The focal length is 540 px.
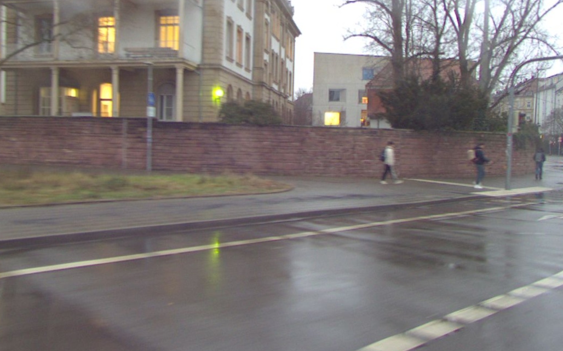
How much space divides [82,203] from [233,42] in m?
29.9

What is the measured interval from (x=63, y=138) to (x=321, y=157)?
1186cm

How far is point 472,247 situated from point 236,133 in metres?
16.1

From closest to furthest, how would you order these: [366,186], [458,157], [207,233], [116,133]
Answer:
[207,233], [366,186], [116,133], [458,157]

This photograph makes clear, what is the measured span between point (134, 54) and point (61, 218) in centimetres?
2908

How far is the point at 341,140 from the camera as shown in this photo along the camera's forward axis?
25.5m

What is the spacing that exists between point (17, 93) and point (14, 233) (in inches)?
1352

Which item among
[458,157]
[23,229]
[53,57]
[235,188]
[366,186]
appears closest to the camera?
[23,229]

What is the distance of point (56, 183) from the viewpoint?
13978mm

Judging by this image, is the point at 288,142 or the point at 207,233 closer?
the point at 207,233

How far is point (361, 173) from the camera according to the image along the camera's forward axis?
25.9 metres

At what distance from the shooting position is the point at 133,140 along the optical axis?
2372cm

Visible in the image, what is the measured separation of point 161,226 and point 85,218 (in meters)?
1.47

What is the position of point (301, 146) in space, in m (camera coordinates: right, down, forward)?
(0.86, -1.28, 24.82)

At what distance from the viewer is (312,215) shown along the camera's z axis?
42.6 ft

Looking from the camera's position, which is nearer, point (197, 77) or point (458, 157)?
point (458, 157)

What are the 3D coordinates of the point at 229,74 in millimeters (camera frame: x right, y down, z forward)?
(-3727, -6972, 38611)

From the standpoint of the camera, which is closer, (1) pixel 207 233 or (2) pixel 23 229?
(2) pixel 23 229

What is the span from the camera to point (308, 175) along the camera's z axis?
79.6 ft

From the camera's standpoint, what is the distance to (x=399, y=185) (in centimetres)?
2111

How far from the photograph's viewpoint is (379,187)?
19.8 metres

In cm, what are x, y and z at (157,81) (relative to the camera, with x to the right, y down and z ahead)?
(-854, -623, 3653)

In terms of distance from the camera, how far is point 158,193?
1364 cm
